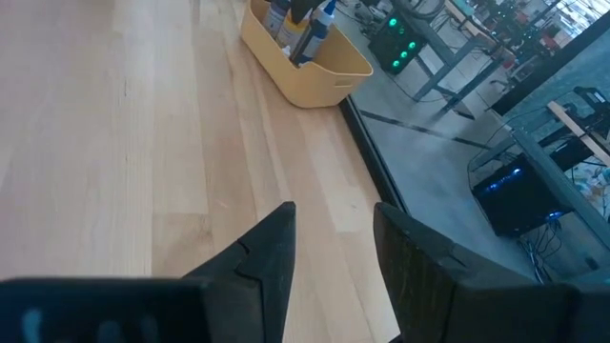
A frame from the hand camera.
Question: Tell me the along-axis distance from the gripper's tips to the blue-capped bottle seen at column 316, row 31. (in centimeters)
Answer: ~42.3 cm

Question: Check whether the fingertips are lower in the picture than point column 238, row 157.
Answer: yes

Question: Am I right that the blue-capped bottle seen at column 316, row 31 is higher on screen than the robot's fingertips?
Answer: yes

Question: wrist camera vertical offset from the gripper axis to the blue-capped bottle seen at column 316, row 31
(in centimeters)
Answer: 8.7 cm up

